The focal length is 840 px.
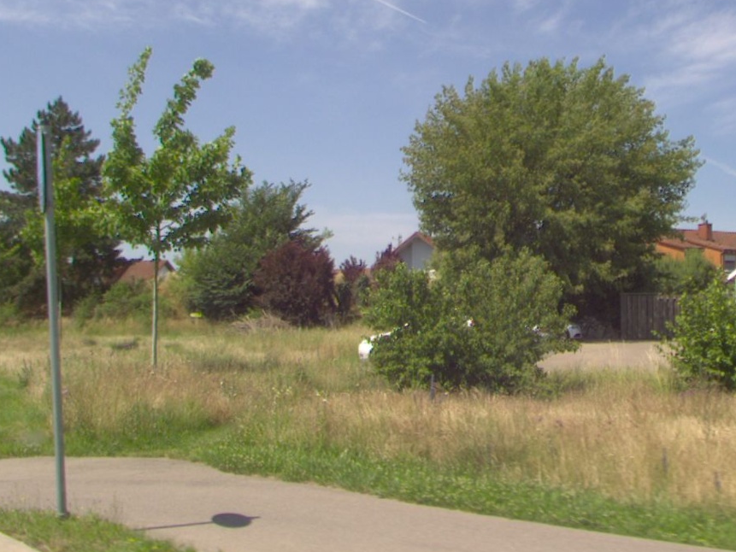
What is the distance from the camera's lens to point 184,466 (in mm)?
9615

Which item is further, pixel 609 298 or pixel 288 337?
pixel 609 298

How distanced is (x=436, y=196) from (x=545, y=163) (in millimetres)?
5427

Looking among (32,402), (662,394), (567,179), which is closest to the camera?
(662,394)

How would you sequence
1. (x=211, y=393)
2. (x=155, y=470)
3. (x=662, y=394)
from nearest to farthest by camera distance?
(x=155, y=470), (x=662, y=394), (x=211, y=393)

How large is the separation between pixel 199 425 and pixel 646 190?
28.7 metres

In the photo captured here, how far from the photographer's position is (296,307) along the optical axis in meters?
44.8

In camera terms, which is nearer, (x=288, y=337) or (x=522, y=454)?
(x=522, y=454)

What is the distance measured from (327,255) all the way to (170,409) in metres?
33.8

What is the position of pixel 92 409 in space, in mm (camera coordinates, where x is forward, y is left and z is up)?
(11665, 3658, -1738)

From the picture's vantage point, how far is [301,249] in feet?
150

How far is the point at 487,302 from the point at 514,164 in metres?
23.1

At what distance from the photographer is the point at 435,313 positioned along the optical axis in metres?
14.8

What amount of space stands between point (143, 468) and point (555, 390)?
6.51m

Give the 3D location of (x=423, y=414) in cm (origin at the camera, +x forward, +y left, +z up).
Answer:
(1153, -79, -184)

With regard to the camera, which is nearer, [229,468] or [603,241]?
[229,468]

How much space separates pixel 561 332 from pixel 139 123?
10472mm

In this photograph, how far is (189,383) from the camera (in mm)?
14125

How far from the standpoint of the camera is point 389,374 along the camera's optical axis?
572 inches

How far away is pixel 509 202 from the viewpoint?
39.4 meters

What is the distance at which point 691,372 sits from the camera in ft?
45.2

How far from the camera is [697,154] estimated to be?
1541 inches

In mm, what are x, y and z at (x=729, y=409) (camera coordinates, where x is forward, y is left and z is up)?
(11171, -5034, -1788)
